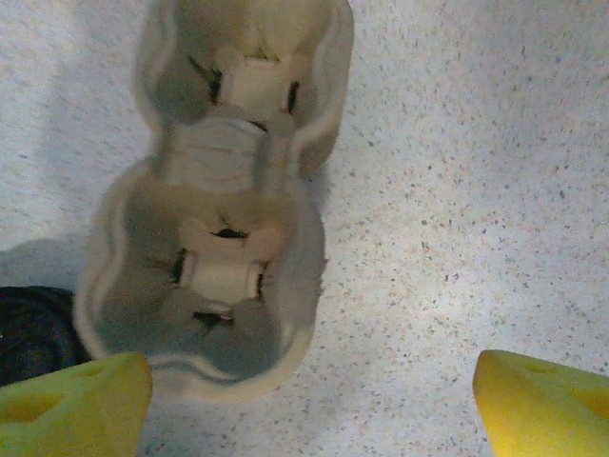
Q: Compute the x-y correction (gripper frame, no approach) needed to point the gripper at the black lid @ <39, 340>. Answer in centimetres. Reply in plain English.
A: The sideways and vertical offset from the gripper's axis to the black lid @ <39, 340> is 15.5 cm left and 7.7 cm down.
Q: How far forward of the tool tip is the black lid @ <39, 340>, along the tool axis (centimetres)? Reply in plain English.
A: The approach-axis offset between the TCP and the black lid @ <39, 340> is 9.4 cm.
